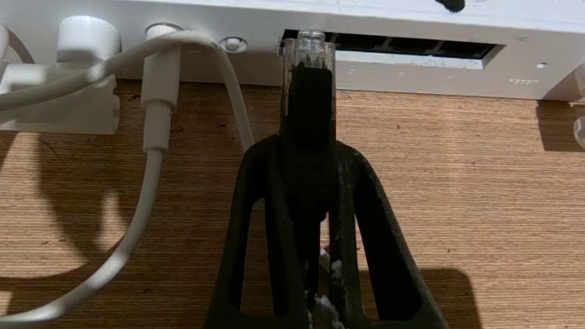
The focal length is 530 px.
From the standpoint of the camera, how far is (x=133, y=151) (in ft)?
0.433

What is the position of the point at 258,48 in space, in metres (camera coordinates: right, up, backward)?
(-0.008, 0.027, -0.126)

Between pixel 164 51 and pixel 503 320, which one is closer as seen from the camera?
pixel 164 51

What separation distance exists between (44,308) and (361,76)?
0.094 m

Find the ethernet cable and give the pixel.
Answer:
(308, 80)

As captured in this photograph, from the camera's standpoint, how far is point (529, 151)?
0.512 feet

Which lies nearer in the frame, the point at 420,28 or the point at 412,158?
the point at 420,28

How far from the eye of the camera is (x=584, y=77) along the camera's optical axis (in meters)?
0.139

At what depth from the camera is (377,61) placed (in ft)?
0.443

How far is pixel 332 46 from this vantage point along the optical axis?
4.50 inches

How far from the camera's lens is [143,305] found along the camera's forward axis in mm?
119

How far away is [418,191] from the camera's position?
0.478 feet

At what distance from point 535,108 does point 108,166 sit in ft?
0.403

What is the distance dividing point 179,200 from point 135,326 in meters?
0.032

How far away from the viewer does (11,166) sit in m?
0.125

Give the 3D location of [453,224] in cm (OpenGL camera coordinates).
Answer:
(4.3, -1.6, -14.4)

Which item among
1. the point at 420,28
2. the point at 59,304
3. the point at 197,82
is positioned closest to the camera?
the point at 59,304
